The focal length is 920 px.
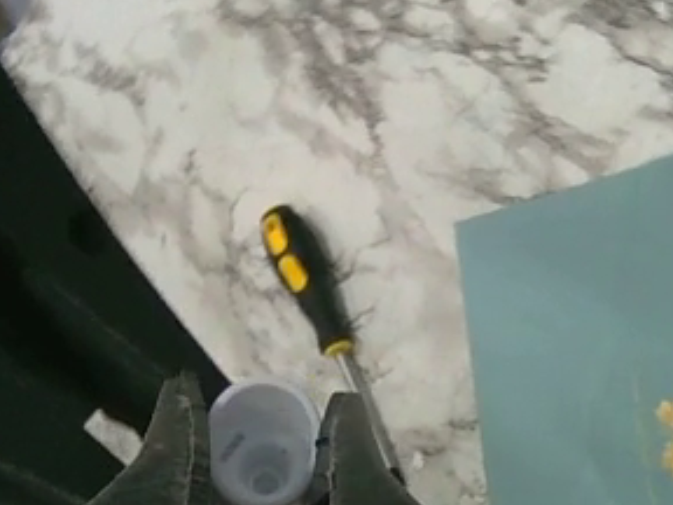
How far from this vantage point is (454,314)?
1.383 ft

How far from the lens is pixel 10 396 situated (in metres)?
0.155

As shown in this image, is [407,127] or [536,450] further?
[407,127]

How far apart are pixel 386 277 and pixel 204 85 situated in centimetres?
18.9

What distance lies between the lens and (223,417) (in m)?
0.129

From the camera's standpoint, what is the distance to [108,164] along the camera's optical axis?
0.600 meters

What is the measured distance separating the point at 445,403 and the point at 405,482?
0.041 meters

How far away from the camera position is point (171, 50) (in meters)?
0.584

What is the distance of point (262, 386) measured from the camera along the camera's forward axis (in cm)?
13.4

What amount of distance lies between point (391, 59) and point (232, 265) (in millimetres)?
142

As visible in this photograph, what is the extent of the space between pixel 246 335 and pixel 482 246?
0.480 feet

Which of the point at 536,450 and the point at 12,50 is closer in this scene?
the point at 536,450

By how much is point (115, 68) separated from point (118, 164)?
0.070 m

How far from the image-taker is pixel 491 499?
392 mm

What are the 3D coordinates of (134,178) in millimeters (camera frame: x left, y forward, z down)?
(128, 580, -46)

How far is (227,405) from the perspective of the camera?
0.132m

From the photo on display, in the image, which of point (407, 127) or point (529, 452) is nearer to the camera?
point (529, 452)

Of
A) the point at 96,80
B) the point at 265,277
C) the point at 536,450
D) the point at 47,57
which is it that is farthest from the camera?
the point at 47,57

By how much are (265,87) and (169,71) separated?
8.7 centimetres

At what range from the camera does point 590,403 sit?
37.4cm

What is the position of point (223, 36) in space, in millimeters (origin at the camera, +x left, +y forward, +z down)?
(69, 557, -130)

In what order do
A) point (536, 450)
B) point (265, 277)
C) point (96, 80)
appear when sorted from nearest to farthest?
point (536, 450)
point (265, 277)
point (96, 80)

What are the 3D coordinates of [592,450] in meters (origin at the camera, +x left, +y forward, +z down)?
(-0.103, 0.369, 0.080)
